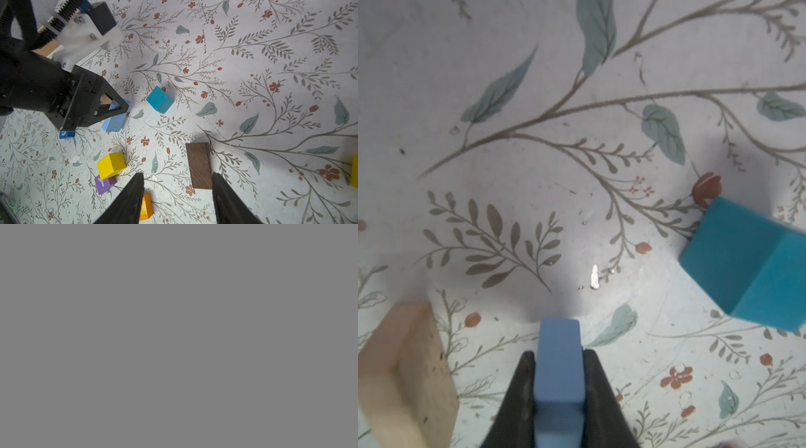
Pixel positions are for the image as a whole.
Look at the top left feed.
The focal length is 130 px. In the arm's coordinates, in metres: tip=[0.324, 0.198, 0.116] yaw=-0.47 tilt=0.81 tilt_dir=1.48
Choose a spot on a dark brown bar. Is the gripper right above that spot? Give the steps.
Dark brown bar: pixel (199, 164)
Spot straight below the gripper: (199, 164)
Gap right in the image ≈ -0.001 m
Gap up in the image ≈ 0.000 m
Image right, in the arm's axes = (cos(yaw), sin(yaw)) = (cos(-0.47), sin(-0.47)) = (0.892, -0.453)
Image up, in the arm's axes = (-sin(yaw), cos(yaw)) = (0.453, 0.892)
Move = gap right × image right + gap up × image up = -0.001 × (0.892, -0.453) + 0.000 × (0.453, 0.892) = (-0.001, 0.000) m
New position = tip + move = (0.324, 0.198) + (-0.001, 0.000) = (0.323, 0.198) m
Distance to move = √((-0.001)² + 0.000²) = 0.001 m
Lined up (within 0.02 m)? 0.001 < 0.02, so yes
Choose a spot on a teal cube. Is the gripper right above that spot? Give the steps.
Teal cube: pixel (160, 100)
Spot straight below the gripper: (199, 164)
Gap right in the image ≈ -0.056 m
Gap up in the image ≈ 0.090 m
Image right, in the arm's axes = (cos(yaw), sin(yaw)) = (cos(-0.47), sin(-0.47)) = (0.892, -0.453)
Image up, in the arm's axes = (-sin(yaw), cos(yaw)) = (0.453, 0.892)
Move = gap right × image right + gap up × image up = -0.056 × (0.892, -0.453) + 0.090 × (0.453, 0.892) = (-0.009, 0.106) m
New position = tip + move = (0.324, 0.198) + (-0.009, 0.106) = (0.315, 0.304) m
Distance to move = √((-0.009)² + 0.106²) = 0.106 m
Lined up (within 0.02 m)? 0.106 ≥ 0.02, so no
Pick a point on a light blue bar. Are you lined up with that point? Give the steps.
Light blue bar: pixel (116, 120)
Spot straight below the gripper: (199, 164)
Gap right in the image ≈ -0.146 m
Gap up in the image ≈ 0.067 m
Image right, in the arm's axes = (cos(yaw), sin(yaw)) = (cos(-0.47), sin(-0.47)) = (0.892, -0.453)
Image up, in the arm's axes = (-sin(yaw), cos(yaw)) = (0.453, 0.892)
Move = gap right × image right + gap up × image up = -0.146 × (0.892, -0.453) + 0.067 × (0.453, 0.892) = (-0.100, 0.126) m
New position = tip + move = (0.324, 0.198) + (-0.100, 0.126) = (0.224, 0.324) m
Distance to move = √((-0.100)² + 0.126²) = 0.161 m
Lined up (within 0.02 m)? 0.161 ≥ 0.02, so no
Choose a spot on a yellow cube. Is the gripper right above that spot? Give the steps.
Yellow cube: pixel (111, 164)
Spot straight below the gripper: (199, 164)
Gap right in the image ≈ -0.143 m
Gap up in the image ≈ -0.003 m
Image right, in the arm's axes = (cos(yaw), sin(yaw)) = (cos(-0.47), sin(-0.47)) = (0.892, -0.453)
Image up, in the arm's axes = (-sin(yaw), cos(yaw)) = (0.453, 0.892)
Move = gap right × image right + gap up × image up = -0.143 × (0.892, -0.453) + (-0.003) × (0.453, 0.892) = (-0.129, 0.062) m
New position = tip + move = (0.324, 0.198) + (-0.129, 0.062) = (0.195, 0.260) m
Distance to move = √((-0.129)² + 0.062²) = 0.143 m
Lined up (within 0.02 m)? 0.143 ≥ 0.02, so no
